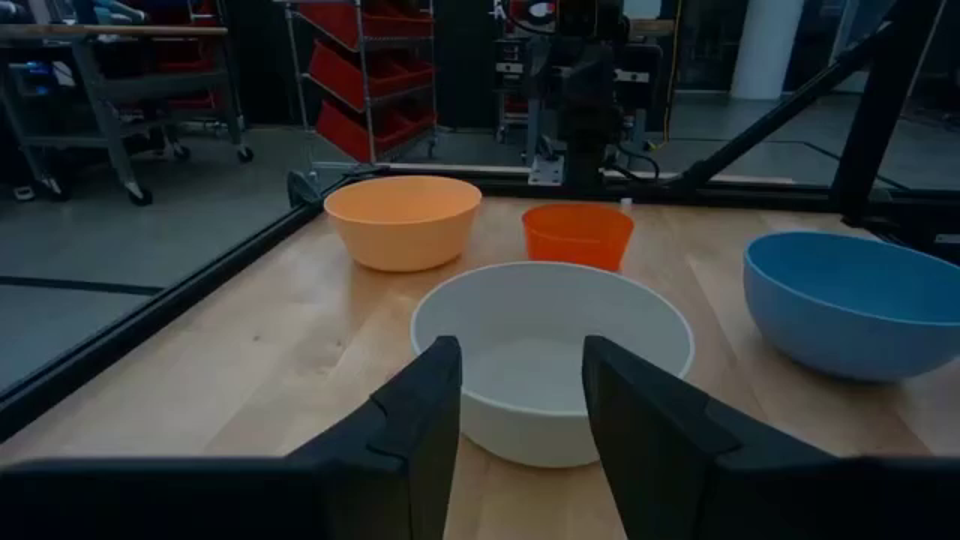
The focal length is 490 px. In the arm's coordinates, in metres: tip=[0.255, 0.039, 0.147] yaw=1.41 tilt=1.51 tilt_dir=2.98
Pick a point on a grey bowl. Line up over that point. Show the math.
Grey bowl: at (552, 354)
Going straight down, the gripper lands: below the picture
Gap right in the picture ≈ 0.041 m
Gap up in the picture ≈ 0.219 m
Picture right, in the arm's axes = (cos(yaw), sin(yaw)) = (cos(1.41), sin(1.41)) = (0.160, 0.987)
Picture up, in the arm's axes = (-sin(yaw), cos(yaw)) = (-0.987, 0.160)
Move = gap right × picture right + gap up × picture up = 0.041 × (0.160, 0.987) + 0.219 × (-0.987, 0.160) = (-0.210, 0.076) m
New position = tip + move = (0.255, 0.039) + (-0.210, 0.076) = (0.045, 0.115) m
Length of the move = √((-0.210)² + 0.076²) = 0.223 m
Lined up to begin with (within 0.02 m)? 0.223 ≥ 0.02, so no
